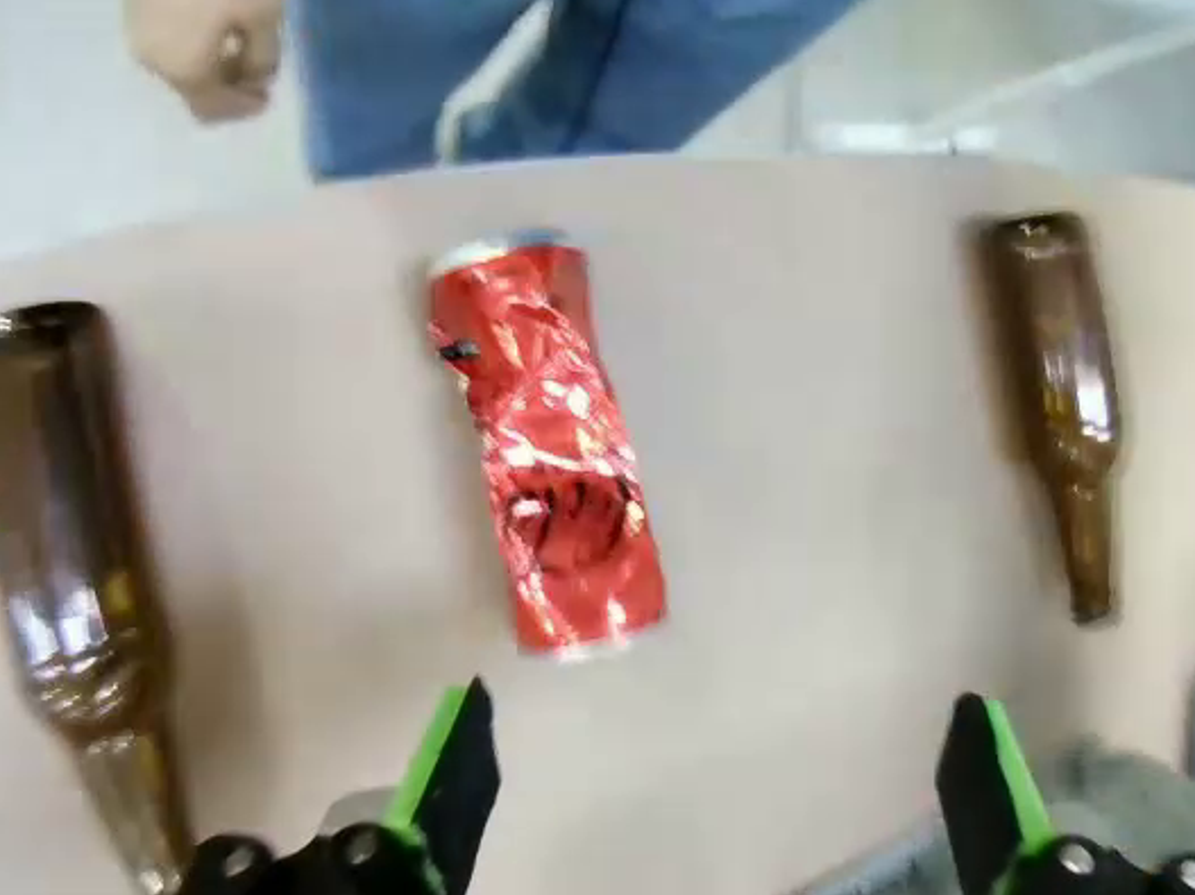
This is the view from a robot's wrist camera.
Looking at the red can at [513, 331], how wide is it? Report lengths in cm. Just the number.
4.2

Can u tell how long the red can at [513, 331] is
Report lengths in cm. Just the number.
12.3

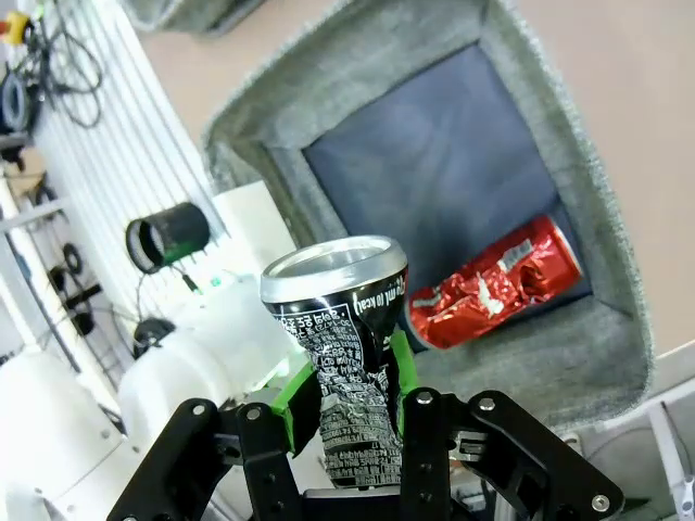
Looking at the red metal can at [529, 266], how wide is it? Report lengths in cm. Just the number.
4.7

